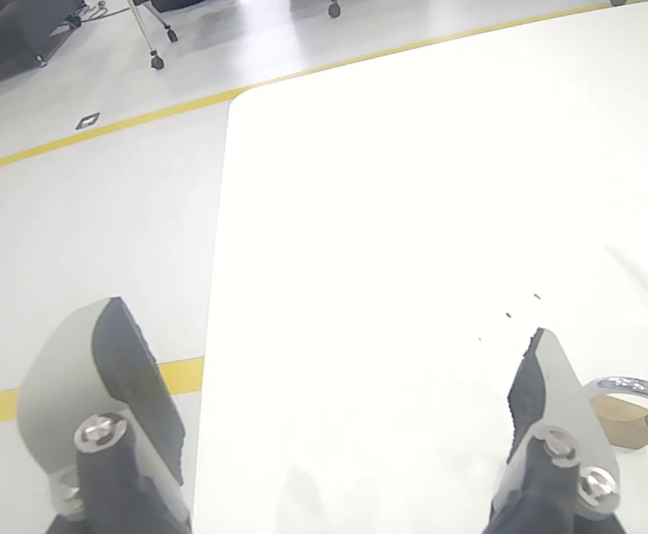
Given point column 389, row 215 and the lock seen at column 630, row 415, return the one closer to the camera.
The lock seen at column 630, row 415
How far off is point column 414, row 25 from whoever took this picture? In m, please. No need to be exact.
~2.12 m
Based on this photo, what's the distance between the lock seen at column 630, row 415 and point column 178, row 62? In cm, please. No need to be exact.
~290 cm
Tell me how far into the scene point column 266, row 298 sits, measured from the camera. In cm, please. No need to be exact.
~30 cm
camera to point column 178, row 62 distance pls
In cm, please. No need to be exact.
~256 cm
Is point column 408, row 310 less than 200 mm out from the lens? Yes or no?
No
